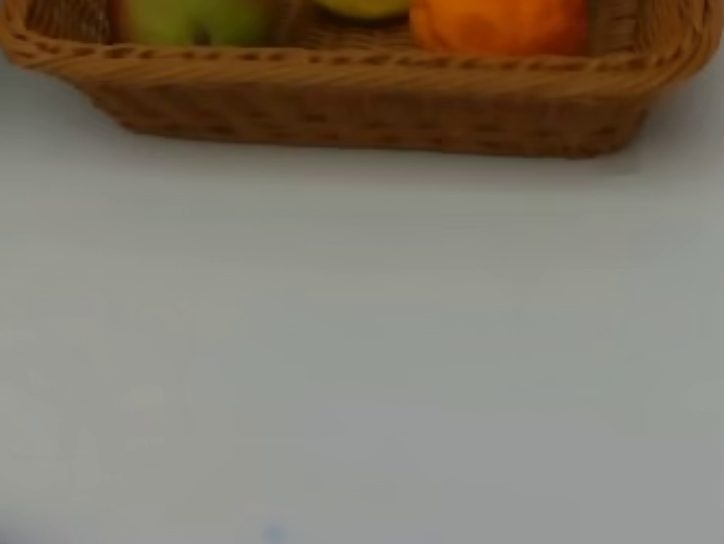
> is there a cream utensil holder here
No.
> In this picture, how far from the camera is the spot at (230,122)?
Approximately 56.0 centimeters.
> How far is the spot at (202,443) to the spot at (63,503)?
Approximately 5.0 centimeters.
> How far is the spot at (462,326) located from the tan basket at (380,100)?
Approximately 9.9 centimeters.
